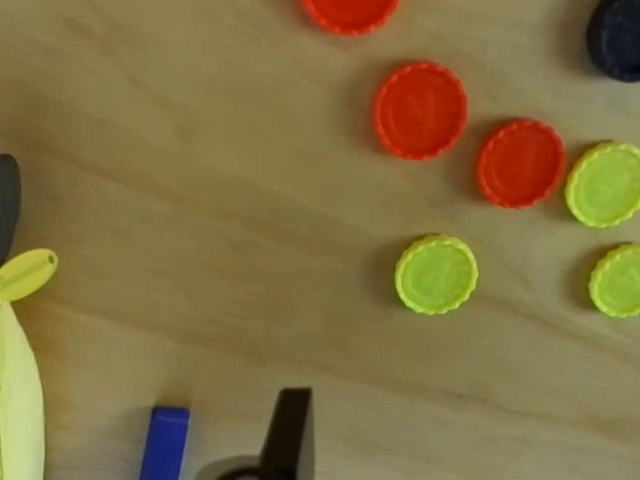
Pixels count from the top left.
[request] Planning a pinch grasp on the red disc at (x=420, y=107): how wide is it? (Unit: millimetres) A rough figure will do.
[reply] Best guess: 31 mm.
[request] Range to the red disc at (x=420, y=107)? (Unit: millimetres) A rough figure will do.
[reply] It's about 231 mm away.
